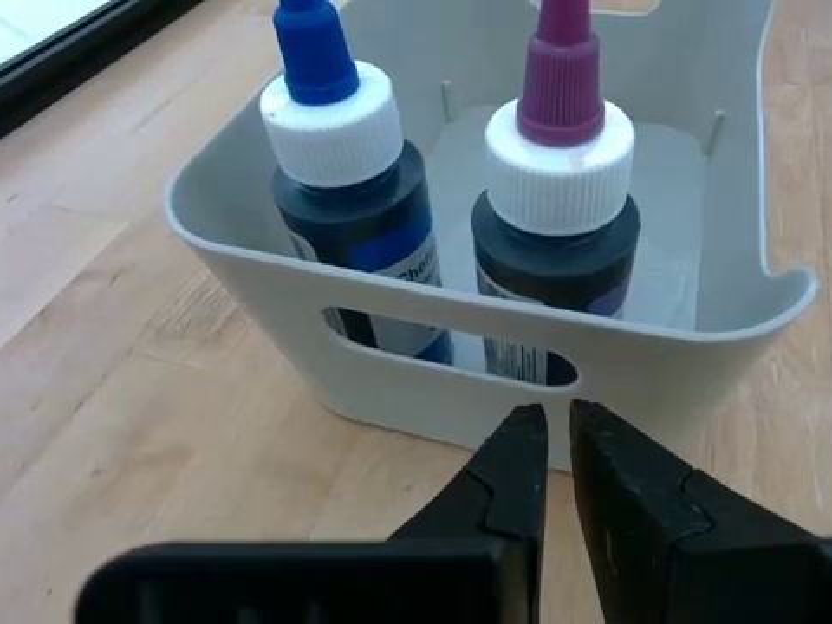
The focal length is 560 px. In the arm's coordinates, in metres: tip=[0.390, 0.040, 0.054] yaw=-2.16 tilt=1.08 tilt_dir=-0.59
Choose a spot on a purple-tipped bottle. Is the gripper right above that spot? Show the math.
Purple-tipped bottle: pixel (559, 191)
Going straight down, the gripper lands at: (538, 533)
Gap right in the picture ~ 0.001 m
Gap up in the picture ~ 0.024 m
Picture right, in the arm's axes = (cos(yaw), sin(yaw)) = (cos(-2.16), sin(-2.16)) = (-0.556, -0.831)
Picture up, in the arm's axes = (-sin(yaw), cos(yaw)) = (0.831, -0.556)
Move = gap right * picture right + gap up * picture up = 0.001 * (-0.556, -0.831) + 0.024 * (0.831, -0.556) = (0.019, -0.014) m
New position = tip + move = (0.390, 0.040) + (0.019, -0.014) = (0.409, 0.026) m
Distance to move = sqrt(0.019**2 + (-0.014)**2) = 0.024 m
Lined up (within 0.02 m)? 0.024 >= 0.02, so no
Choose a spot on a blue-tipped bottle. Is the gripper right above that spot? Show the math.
Blue-tipped bottle: pixel (344, 174)
Going straight down, the gripper lands at: (538, 533)
Gap right in the picture ~ -0.042 m
Gap up in the picture ~ 0.039 m
Picture right, in the arm's axes = (cos(yaw), sin(yaw)) = (cos(-2.16), sin(-2.16)) = (-0.556, -0.831)
Picture up, in the arm's axes = (-sin(yaw), cos(yaw)) = (0.831, -0.556)
Move = gap right * picture right + gap up * picture up = -0.042 * (-0.556, -0.831) + 0.039 * (0.831, -0.556) = (0.056, 0.013) m
New position = tip + move = (0.390, 0.040) + (0.056, 0.013) = (0.446, 0.053) m
Distance to move = sqrt(0.056**2 + 0.013**2) = 0.057 m
Lined up (within 0.02 m)? 0.057 >= 0.02, so no
